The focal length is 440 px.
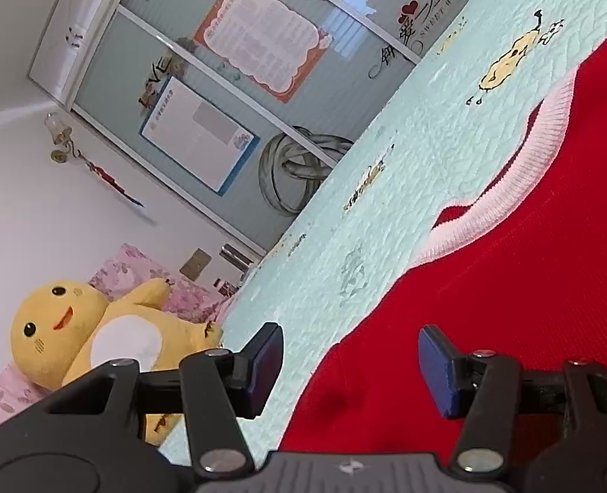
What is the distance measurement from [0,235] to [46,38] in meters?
1.448

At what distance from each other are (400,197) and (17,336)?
1154 millimetres

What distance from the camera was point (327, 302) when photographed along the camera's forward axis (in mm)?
445

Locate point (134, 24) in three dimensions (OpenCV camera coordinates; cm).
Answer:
(-97.8, -121.5, 209.2)

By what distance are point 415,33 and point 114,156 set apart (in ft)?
5.859

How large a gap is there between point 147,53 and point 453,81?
210.7 cm

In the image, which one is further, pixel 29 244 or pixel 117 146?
pixel 117 146

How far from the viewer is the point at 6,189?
171.8cm

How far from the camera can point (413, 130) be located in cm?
60.0

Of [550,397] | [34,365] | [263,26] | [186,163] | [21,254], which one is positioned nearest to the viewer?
[550,397]

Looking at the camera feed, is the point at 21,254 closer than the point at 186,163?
Yes

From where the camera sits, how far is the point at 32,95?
2279mm

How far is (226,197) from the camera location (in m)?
2.450

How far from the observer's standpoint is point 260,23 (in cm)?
199.3

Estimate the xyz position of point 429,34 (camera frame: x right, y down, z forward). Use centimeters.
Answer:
(57.4, -100.2, 182.8)

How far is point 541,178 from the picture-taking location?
0.182m

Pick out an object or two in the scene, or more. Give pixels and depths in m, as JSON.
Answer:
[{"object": "yellow plush", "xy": [77, 334], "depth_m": 1.080}]

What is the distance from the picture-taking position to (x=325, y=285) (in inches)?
19.25
